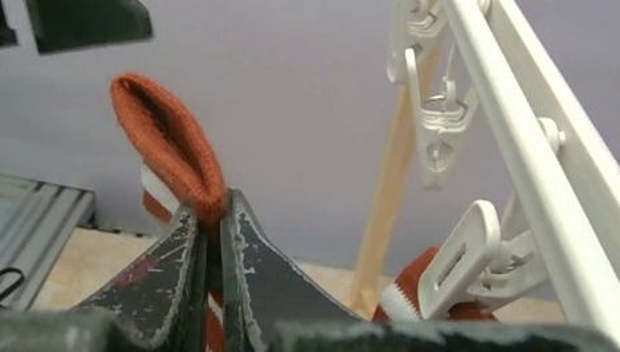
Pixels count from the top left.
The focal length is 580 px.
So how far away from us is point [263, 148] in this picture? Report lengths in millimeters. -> 701
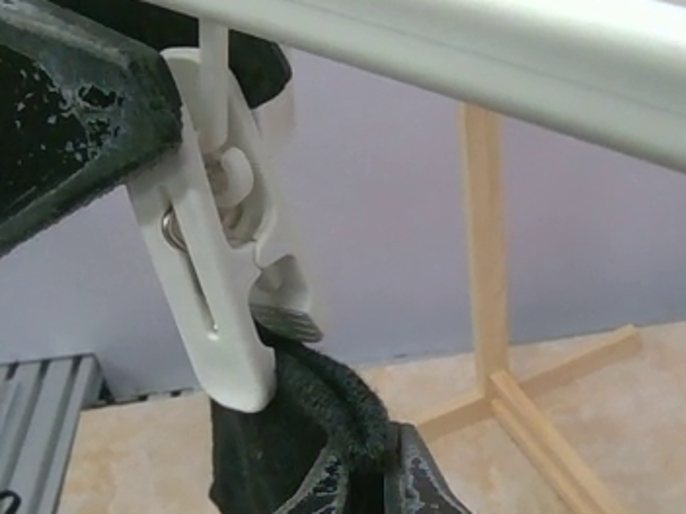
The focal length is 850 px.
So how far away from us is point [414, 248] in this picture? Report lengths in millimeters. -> 726
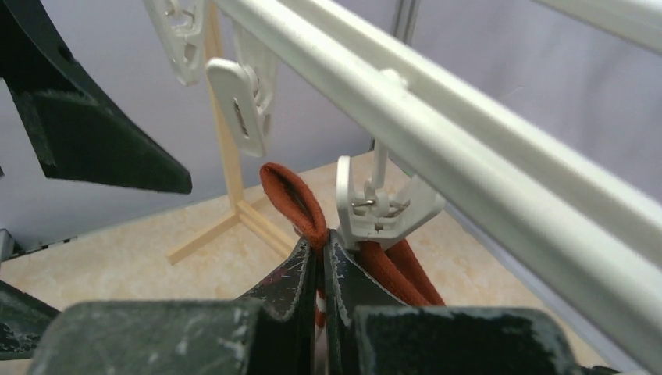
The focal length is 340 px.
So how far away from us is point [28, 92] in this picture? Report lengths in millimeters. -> 151
